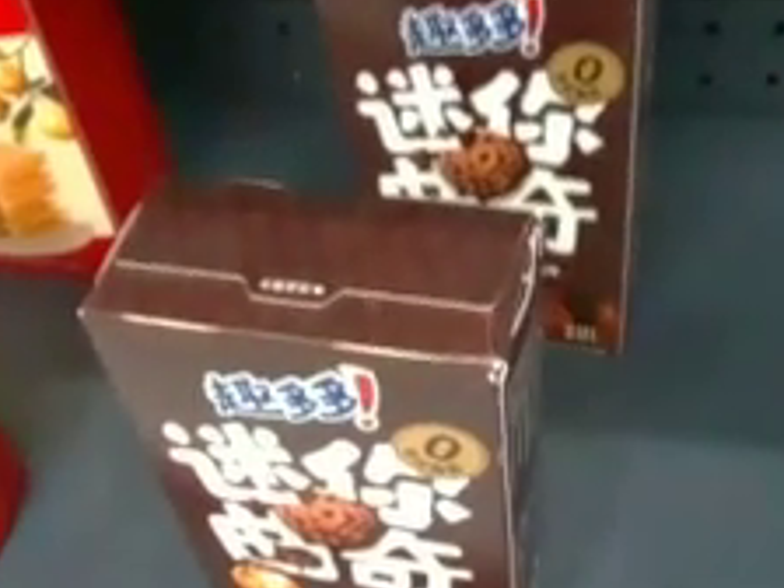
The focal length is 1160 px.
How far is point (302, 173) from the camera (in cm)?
48.0
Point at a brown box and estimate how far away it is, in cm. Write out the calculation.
Pixel: (337, 435)
Edges: (134, 420), (518, 444)
Size in pixels = √((518 − 134)² + (444 − 420)²) = 385 px
Actual size ≈ 8.7 cm
Depth = focal length × actual size / size in pixels = 1160 × 8.7 / 385 = 26.2 cm
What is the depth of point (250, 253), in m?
0.24
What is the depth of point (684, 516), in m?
0.36
